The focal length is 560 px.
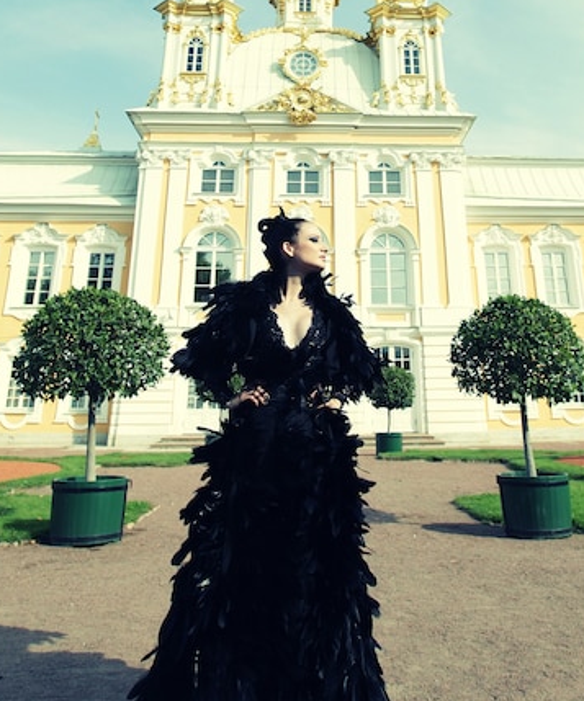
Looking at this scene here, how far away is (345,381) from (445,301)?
19823 millimetres

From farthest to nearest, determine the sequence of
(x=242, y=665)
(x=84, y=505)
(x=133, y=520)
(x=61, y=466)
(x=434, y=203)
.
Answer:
(x=434, y=203)
(x=61, y=466)
(x=133, y=520)
(x=84, y=505)
(x=242, y=665)

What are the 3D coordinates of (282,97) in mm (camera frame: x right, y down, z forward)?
(-400, -10434, 22508)

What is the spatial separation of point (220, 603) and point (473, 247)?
75.6 ft

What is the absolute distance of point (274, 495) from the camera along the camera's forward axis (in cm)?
229

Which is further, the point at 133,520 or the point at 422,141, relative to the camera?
the point at 422,141

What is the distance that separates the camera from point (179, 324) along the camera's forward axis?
2086cm

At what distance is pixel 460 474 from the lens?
40.4ft

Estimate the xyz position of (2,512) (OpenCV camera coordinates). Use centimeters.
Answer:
(-412, 229, 811)

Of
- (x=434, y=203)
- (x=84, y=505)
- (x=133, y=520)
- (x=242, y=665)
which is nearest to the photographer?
(x=242, y=665)

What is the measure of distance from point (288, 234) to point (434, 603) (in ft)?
11.1

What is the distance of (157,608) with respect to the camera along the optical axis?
4462 mm

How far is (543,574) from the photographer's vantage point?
5.24m

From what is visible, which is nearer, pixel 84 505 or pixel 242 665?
pixel 242 665

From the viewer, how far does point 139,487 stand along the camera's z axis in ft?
36.0

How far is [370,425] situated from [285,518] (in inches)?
714

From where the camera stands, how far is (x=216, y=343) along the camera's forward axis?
2.56 metres

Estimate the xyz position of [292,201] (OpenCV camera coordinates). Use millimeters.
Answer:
(4, -5965, 22042)

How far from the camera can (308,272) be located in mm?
2643

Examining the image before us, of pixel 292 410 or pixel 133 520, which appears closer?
pixel 292 410

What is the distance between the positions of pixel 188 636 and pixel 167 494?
8.20 m

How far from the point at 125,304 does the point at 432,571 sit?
5068 millimetres

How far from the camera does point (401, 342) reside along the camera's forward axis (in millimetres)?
21014
